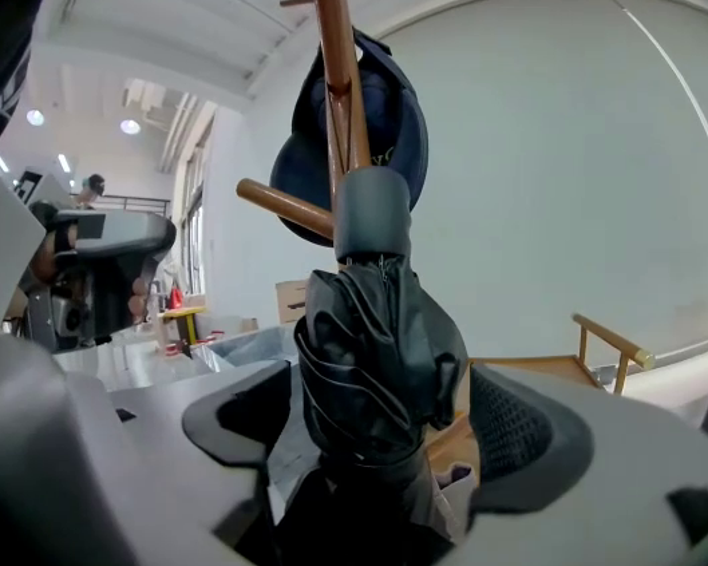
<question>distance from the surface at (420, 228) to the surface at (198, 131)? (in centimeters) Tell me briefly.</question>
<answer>Somewhere around 537 centimeters.</answer>
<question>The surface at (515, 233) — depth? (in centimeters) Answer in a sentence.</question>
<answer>The camera is 68 centimeters from the surface at (515, 233).</answer>
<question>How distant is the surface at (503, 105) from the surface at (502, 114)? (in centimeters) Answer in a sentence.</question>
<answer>The distance is about 6 centimeters.</answer>
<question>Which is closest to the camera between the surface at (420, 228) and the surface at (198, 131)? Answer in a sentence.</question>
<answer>The surface at (420, 228) is closer.</answer>
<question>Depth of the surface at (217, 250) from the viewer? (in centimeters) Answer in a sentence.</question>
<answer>It's about 201 centimeters away.</answer>
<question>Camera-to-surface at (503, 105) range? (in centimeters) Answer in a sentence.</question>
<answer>I'd say 59 centimeters.</answer>
